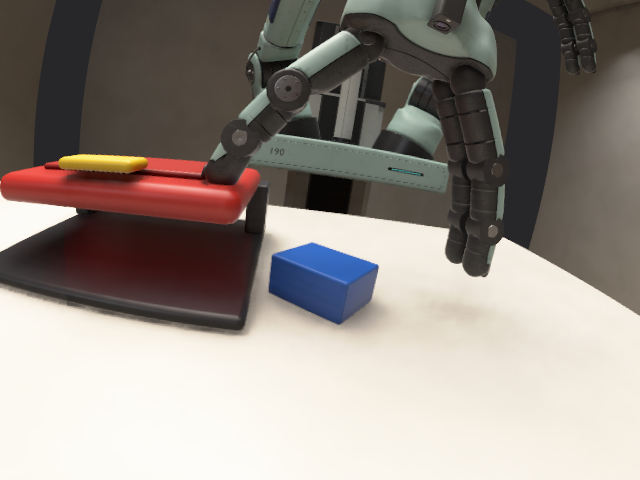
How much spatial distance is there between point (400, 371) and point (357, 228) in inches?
12.09

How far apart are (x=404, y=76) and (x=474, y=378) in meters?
3.19

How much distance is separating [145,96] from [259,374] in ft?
10.74

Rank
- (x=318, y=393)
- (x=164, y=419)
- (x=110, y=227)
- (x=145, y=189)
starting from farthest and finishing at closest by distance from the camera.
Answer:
(x=110, y=227)
(x=145, y=189)
(x=318, y=393)
(x=164, y=419)

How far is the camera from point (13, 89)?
4.626ft

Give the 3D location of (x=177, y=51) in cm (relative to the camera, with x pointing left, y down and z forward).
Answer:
(133.7, -176.9, 249.8)

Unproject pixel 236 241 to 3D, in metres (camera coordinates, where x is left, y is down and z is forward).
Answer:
(0.077, 0.001, 0.292)

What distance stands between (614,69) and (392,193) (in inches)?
92.96

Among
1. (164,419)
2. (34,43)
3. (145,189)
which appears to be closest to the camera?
(164,419)

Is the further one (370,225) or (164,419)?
(370,225)

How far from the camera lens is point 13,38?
47.89 inches

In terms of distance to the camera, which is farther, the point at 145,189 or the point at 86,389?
the point at 145,189

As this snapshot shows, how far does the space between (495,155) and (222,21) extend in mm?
3182

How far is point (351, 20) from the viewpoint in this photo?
16.9 cm

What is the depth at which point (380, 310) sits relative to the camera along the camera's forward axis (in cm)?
22.6

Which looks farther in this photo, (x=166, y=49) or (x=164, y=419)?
(x=166, y=49)

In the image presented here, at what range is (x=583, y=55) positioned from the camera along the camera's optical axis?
0.861 ft

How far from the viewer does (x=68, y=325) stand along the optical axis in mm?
139

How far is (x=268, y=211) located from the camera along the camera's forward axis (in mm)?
474

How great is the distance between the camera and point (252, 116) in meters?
0.18

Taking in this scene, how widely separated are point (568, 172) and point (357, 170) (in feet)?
7.77

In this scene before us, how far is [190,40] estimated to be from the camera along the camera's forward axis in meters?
2.48

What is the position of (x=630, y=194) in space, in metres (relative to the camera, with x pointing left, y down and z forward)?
(-2.074, -0.304, 1.455)
